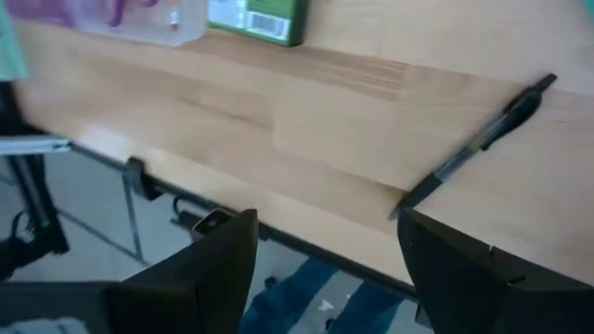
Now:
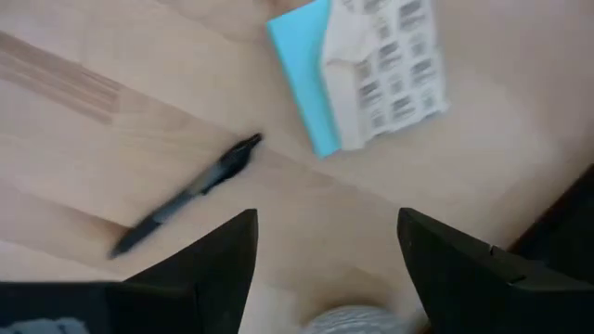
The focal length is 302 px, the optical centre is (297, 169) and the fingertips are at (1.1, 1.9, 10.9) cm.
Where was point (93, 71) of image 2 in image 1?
[384, 59]
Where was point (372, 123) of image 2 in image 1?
out of view
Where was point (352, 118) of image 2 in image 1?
out of view
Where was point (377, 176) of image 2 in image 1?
out of view
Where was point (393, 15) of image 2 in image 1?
out of view
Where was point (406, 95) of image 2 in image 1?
out of view
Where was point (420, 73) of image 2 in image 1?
out of view
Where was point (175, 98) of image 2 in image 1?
[456, 63]
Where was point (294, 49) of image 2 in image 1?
out of view
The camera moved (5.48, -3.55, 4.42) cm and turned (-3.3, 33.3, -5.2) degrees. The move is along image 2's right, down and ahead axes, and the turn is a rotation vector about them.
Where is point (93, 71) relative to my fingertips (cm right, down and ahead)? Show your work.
Match in image 1: (384, 59)
Lens distortion: small
Corrected for the turn = (384, 59) rotated by (3.3, -33.3, 5.2) degrees = (214, 39)
Shift in x = 214 - 93 = 121 px
Pixels from centre = 214 - 297 = -83 px
Depth = (focal length · move right - pixels from centre · move ahead) / shift = (302 · 5.48 - (-83) · 4.42) / 121 = (1654.96 - (-366.86)) / 121 = 2021.82 / 121 = 16.7 cm
Right of the camera ≈ -11.5 cm
Down from the camera ≈ -5.5 cm
Offset = (right, down, depth) - fingertips = (-11.5, -5.5, 16.7) - (1.1, 1.9, 10.9) = (-12.6, -7.4, 5.8) cm
Between the fingers? no
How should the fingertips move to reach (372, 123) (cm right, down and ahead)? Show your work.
Match in image 1: out of view, so can't triangulate
Estimated depth ≈ 16.6 cm
Right of the camera = (x - centre x) · depth / focal length = (372 - 297) · 16.6 / 302 = 4.1 cm
Down from the camera = (y - centre y) · depth / focal length = (123 - 169) · 16.6 / 302 = -2.5 cm
Offset = (right, down, depth) - fingertips = (4.1, -2.5, 16.6) - (1.1, 1.9, 10.9) = (3.0, -4.4, 5.7) cm
Between the fingers? no
